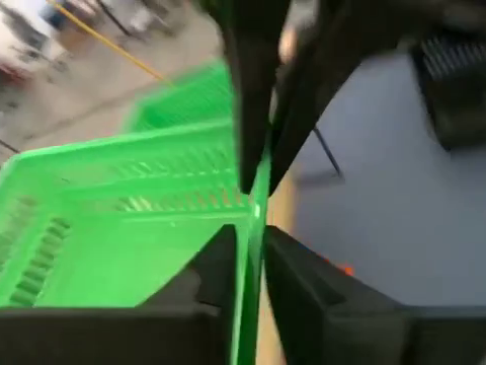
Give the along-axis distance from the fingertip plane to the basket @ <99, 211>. 11.4 centimeters
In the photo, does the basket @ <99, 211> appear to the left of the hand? Yep
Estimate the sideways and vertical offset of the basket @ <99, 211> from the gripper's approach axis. Left: 9.4 centimeters, then down: 4.1 centimeters
